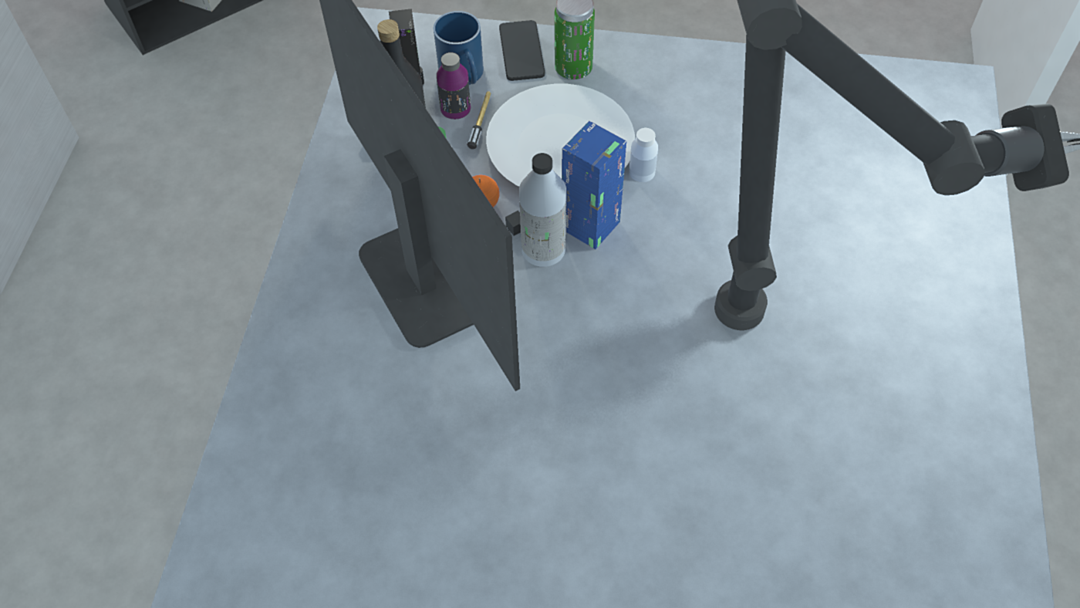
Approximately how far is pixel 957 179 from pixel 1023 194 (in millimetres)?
1758

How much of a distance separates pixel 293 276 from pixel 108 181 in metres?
1.395

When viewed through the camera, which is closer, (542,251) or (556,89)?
(542,251)

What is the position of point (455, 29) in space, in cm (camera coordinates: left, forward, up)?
(14.9, 192.4, 48.4)

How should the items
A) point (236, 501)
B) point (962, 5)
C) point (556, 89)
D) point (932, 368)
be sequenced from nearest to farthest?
point (236, 501), point (932, 368), point (556, 89), point (962, 5)

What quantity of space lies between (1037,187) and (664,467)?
603mm

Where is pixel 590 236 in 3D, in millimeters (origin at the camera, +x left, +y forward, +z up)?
(-79, 1715, 106)

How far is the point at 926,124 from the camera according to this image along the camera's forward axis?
1207 mm

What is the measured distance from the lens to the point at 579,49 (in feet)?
6.143

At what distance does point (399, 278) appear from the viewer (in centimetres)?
169.7

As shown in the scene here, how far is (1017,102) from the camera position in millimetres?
2639

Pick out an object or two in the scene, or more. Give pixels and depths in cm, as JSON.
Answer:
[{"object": "monitor", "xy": [423, 206], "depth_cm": 151.6}]

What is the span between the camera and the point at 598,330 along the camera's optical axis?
1652 mm

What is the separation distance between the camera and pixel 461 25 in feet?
6.288

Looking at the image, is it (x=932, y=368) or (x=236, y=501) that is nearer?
(x=236, y=501)

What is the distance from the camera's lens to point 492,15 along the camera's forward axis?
318.5 cm

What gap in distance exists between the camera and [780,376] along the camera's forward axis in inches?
63.22

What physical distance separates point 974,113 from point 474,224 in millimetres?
1043
